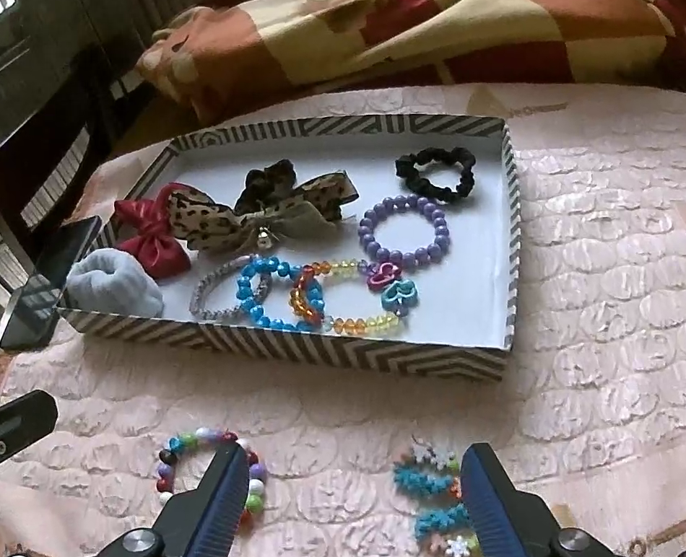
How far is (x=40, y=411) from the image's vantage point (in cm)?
13.9

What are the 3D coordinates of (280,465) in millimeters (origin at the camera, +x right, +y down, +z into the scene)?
(-34, 99, 221)

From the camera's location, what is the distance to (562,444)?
198 millimetres

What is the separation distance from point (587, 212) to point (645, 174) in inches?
3.67

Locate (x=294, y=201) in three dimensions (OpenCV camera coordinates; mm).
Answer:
(-34, -56, 318)

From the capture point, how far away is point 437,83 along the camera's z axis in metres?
0.43

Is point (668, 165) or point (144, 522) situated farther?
point (668, 165)

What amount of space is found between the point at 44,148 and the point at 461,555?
25.96 inches

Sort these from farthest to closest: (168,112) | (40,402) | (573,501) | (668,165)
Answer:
(168,112) > (668,165) > (573,501) > (40,402)

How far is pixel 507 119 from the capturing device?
1.268 feet

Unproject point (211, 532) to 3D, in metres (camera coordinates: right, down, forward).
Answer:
(-0.028, 0.052, 0.078)

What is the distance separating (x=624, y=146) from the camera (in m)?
0.35

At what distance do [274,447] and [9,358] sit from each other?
0.29 metres

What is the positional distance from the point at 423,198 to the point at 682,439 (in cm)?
23.8

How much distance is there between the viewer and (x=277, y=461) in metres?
0.22

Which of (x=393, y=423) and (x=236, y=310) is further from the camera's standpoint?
(x=236, y=310)

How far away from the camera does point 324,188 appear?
31.1 cm

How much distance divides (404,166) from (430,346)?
0.592 feet

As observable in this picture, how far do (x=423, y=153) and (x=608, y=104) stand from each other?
0.717ft

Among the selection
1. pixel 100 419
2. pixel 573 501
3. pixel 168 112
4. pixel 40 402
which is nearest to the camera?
pixel 40 402

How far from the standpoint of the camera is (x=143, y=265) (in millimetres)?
330

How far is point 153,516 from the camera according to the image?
0.21 meters

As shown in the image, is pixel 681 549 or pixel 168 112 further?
pixel 168 112
